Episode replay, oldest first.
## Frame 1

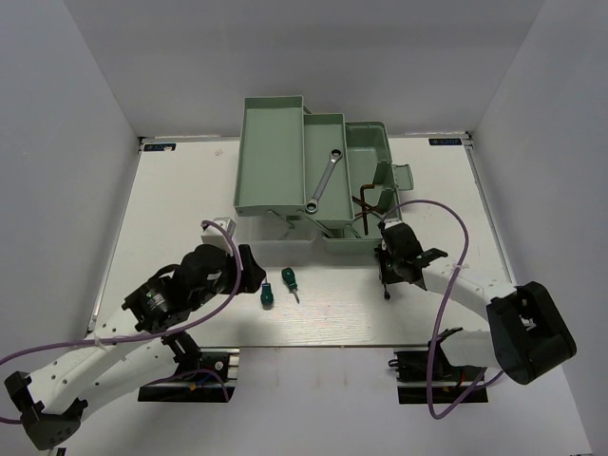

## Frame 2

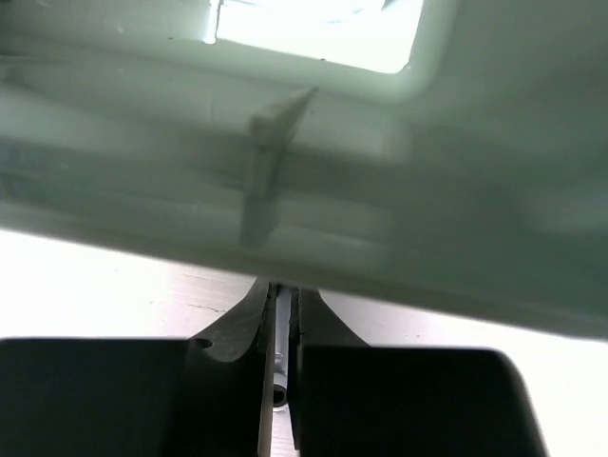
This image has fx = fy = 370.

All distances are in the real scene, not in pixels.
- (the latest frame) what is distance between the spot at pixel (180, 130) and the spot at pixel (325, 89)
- 5.7 centimetres.
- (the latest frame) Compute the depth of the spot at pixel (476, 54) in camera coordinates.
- 12.1 centimetres.
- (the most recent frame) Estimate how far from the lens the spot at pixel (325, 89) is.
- 12.9 centimetres.
